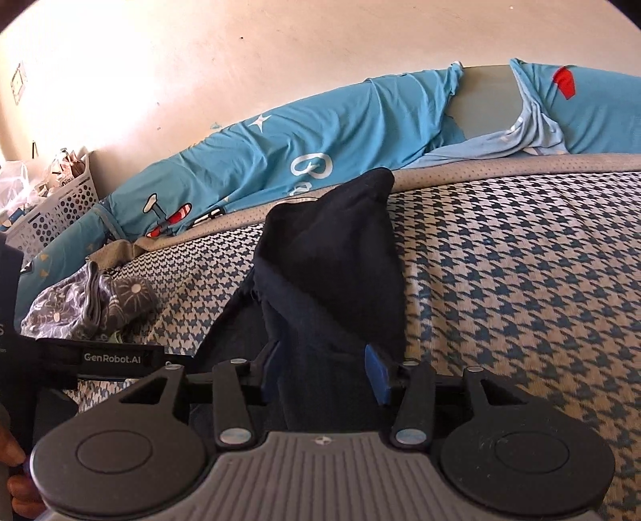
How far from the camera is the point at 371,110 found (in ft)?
1.327

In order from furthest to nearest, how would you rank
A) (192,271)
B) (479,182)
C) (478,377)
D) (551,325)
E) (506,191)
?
(192,271)
(479,182)
(506,191)
(551,325)
(478,377)

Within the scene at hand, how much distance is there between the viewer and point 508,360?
0.579 feet

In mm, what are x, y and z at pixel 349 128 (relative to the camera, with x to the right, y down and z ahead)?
(43, -232, 422)

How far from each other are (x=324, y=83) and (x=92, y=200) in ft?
2.397

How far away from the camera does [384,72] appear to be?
42.2 centimetres

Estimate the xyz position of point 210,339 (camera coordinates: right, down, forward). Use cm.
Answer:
(-11.6, 6.2, 29.2)

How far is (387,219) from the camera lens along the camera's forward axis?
12.12 inches

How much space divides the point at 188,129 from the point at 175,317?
1.485 feet

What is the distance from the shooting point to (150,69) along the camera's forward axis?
1.578 feet

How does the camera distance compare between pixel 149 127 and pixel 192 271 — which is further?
pixel 149 127

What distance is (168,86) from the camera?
1.665 ft

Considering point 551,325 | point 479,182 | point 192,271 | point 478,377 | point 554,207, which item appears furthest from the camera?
point 192,271

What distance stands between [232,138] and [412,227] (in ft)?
1.197

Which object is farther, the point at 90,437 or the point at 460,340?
the point at 460,340

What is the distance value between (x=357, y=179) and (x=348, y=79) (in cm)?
23.4

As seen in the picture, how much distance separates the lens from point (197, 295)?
38.8 cm

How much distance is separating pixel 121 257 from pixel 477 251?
73.0cm

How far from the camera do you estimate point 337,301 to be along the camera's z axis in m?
0.279

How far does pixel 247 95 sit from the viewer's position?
502 millimetres

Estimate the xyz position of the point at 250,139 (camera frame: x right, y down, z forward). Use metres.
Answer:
(-0.125, -0.242, 0.471)

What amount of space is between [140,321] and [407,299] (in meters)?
0.378

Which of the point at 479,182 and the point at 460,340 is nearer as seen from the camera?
the point at 460,340
